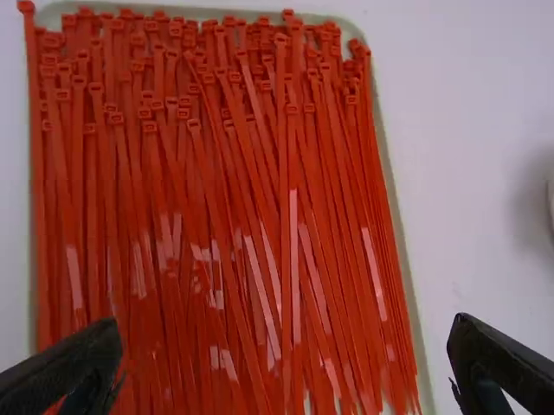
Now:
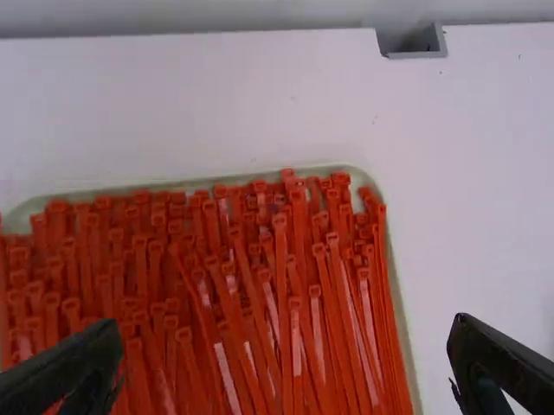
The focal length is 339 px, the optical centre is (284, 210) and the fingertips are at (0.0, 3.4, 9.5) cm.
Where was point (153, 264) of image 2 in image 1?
[169, 68]
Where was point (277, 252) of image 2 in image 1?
[277, 68]
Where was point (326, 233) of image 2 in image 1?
[320, 64]
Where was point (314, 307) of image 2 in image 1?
[308, 121]
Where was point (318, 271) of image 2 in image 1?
[312, 92]
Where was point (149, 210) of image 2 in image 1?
[167, 25]
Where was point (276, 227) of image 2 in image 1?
[277, 44]
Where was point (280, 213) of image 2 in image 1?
[281, 34]
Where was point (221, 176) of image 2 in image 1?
[229, 9]
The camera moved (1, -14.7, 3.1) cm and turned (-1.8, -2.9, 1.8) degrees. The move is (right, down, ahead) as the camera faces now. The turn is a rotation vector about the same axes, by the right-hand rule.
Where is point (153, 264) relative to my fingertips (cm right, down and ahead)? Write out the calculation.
Match in image 1: (169, 68)
Lens distortion: small
Without the rotation = (169, 68) rotated by (1.8, 2.9, -1.8) degrees = (182, 61)
Parallax in y = 61 - 264 = -203 px
Pixels from centre = 61 - 210 = -149 px
Depth = (focal length * move down - pixels from centre * move ahead) / parallax = (339 * (-14.7) - (-149) * 3.1) / (-203) = (-4983.3 - (-461.9)) / (-203) = -4521.4 / (-203) = 22.3 cm
Right of the camera = (x - centre x) * depth / focal length = (153 - 284) * 22.3 / 339 = -8.6 cm
Down from the camera = (y - centre y) * depth / focal length = (264 - 210) * 22.3 / 339 = 3.6 cm
Offset = (right, down, depth) - fingertips = (-8.6, 3.6, 22.3) - (0.0, 3.4, 9.5) = (-8.6, 0.2, 12.8) cm
Is that point where the fingertips would close? no
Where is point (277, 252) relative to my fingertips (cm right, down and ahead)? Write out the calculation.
Match in image 1: (277, 68)
Lens distortion: small
Without the rotation = (277, 68) rotated by (1.8, 2.9, -1.8) degrees = (289, 55)
Parallax in y = 55 - 252 = -197 px
Pixels from centre = 55 - 210 = -155 px
Depth = (focal length * move down - pixels from centre * move ahead) / parallax = (339 * (-14.7) - (-155) * 3.1) / (-197) = (-4983.3 - (-480.5)) / (-197) = -4502.8 / (-197) = 22.9 cm
Right of the camera = (x - centre x) * depth / focal length = (277 - 284) * 22.9 / 339 = -0.5 cm
Down from the camera = (y - centre y) * depth / focal length = (252 - 210) * 22.9 / 339 = 2.8 cm
Offset = (right, down, depth) - fingertips = (-0.5, 2.8, 22.9) - (0.0, 3.4, 9.5) = (-0.5, -0.6, 13.4) cm
Is that point where the fingertips would close? no
